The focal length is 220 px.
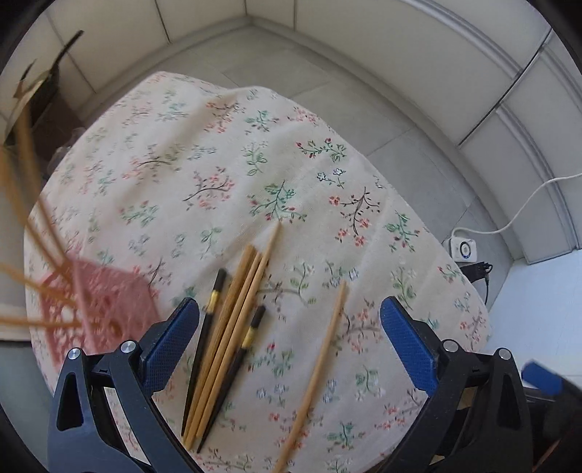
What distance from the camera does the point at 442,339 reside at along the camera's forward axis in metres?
0.178

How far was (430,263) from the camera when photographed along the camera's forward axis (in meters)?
0.199

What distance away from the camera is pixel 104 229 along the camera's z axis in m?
0.199

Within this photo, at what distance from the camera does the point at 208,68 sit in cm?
64.8

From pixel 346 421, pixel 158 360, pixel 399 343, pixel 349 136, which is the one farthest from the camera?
pixel 349 136

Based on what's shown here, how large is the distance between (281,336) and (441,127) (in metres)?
0.651

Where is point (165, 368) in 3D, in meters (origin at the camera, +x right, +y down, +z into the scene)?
(-0.051, 0.054, 0.070)

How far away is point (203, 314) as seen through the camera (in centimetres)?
18.5

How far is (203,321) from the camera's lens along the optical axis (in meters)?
0.184

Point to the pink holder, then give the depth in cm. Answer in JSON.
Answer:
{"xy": [106, 309], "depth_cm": 11.2}

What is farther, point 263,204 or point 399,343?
point 263,204

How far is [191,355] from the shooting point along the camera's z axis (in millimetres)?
175

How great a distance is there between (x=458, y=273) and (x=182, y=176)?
326 mm

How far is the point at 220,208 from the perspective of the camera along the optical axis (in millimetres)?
210

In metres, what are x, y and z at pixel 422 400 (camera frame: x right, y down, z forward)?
(0.140, 0.173, 0.160)

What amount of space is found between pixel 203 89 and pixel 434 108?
1.875ft

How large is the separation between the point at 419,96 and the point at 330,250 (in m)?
0.581

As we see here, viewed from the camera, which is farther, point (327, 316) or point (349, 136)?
point (349, 136)
